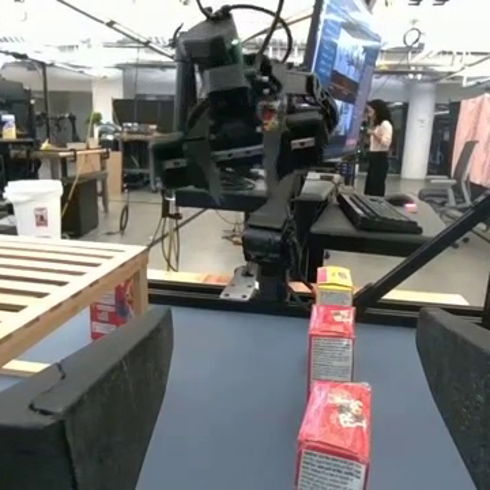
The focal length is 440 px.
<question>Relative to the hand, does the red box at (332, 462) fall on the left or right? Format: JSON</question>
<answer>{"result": "right"}</answer>
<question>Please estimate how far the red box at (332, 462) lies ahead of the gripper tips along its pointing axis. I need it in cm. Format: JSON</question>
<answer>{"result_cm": 9.8}</answer>
